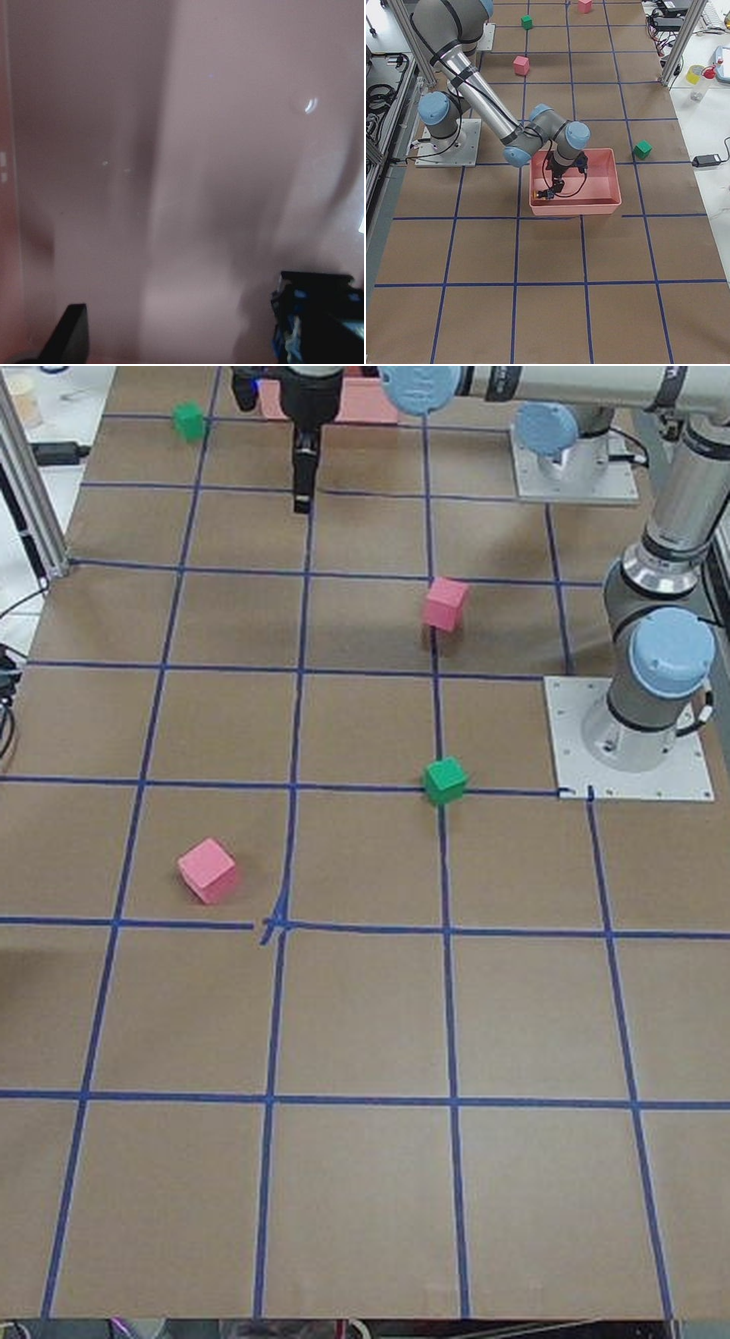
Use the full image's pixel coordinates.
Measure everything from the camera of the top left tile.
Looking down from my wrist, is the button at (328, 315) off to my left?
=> No.
